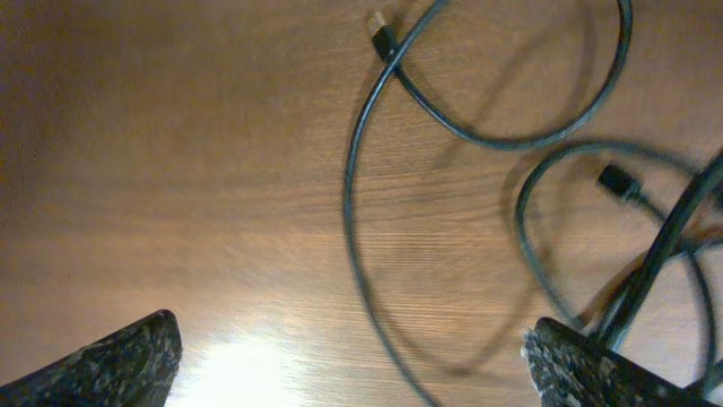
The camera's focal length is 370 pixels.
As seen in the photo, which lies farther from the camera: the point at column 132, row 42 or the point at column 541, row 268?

the point at column 132, row 42

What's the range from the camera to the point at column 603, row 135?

22.0cm

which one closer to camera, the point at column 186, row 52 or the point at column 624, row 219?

the point at column 624, row 219

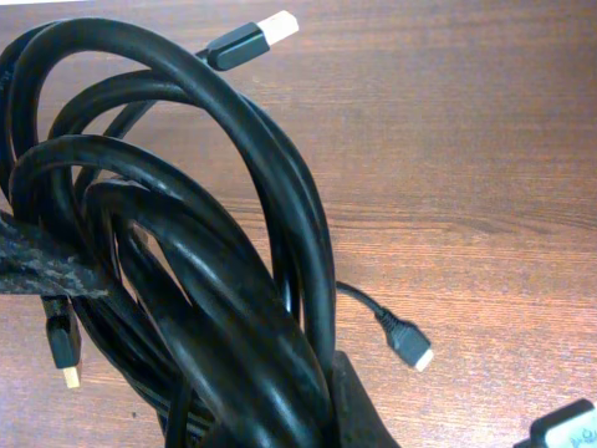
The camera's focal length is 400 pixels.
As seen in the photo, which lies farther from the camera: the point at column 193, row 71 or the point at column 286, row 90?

the point at column 286, row 90

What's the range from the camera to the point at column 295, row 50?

56.9cm

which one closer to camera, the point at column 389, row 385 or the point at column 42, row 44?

the point at column 42, row 44

